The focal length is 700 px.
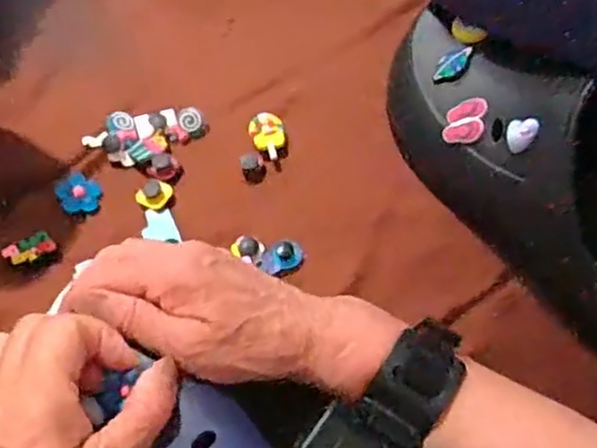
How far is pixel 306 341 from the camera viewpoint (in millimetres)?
334

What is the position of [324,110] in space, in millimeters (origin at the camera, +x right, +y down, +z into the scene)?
(18, -77, 476)

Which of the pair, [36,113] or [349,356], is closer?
[349,356]

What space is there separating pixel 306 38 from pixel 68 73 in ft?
0.542

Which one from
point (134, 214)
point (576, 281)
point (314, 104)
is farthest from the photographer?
point (314, 104)

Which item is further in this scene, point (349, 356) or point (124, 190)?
point (124, 190)

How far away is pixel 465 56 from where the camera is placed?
0.414 meters

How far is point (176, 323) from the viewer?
326 mm

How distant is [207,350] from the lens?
322 mm

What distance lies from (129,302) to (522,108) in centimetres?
23.0

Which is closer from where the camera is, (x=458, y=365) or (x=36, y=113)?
(x=458, y=365)

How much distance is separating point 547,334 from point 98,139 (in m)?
0.300

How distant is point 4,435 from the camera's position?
27.8cm

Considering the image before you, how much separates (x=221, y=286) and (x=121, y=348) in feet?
0.168

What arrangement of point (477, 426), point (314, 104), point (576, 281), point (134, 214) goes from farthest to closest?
point (314, 104) > point (134, 214) > point (576, 281) > point (477, 426)

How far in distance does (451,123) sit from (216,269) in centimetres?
16.7

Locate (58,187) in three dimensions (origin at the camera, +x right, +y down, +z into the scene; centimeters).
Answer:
(-14.5, -2.2, 43.7)

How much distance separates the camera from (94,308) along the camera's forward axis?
0.336m

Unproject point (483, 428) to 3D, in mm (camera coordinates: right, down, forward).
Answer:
(86, 96, 321)

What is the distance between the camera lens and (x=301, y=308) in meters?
0.345

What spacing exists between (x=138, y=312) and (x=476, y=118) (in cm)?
21.3

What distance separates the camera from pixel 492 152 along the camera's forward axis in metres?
0.391

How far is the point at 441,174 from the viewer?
0.423 meters
